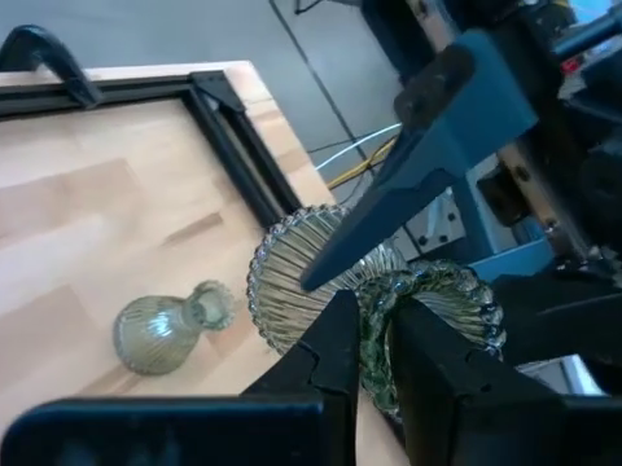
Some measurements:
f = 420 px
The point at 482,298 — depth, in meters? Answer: 0.106
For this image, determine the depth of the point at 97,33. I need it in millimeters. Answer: 1574
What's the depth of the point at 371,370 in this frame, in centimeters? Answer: 9.5
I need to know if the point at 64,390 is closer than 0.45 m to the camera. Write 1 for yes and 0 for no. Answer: 1
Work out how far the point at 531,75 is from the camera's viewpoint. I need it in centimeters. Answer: 11.6
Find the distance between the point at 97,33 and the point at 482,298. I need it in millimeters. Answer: 1843
